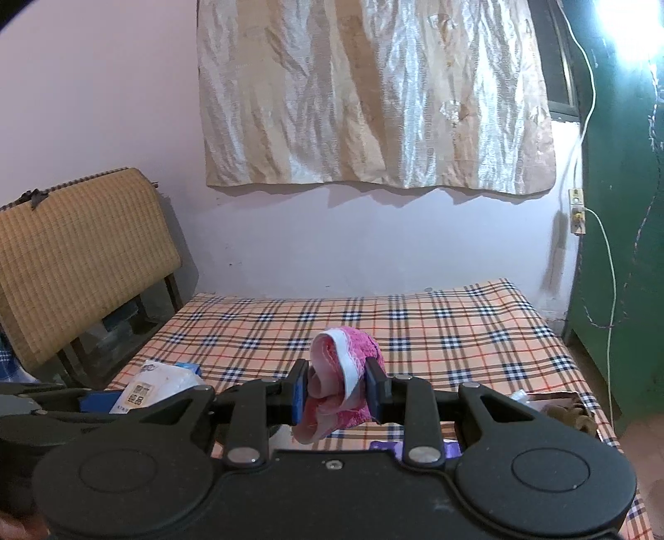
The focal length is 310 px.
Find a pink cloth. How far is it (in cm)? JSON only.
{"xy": [340, 351], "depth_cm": 11.8}
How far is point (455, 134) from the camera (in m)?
0.853
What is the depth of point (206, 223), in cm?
115.2
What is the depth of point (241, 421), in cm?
7.0
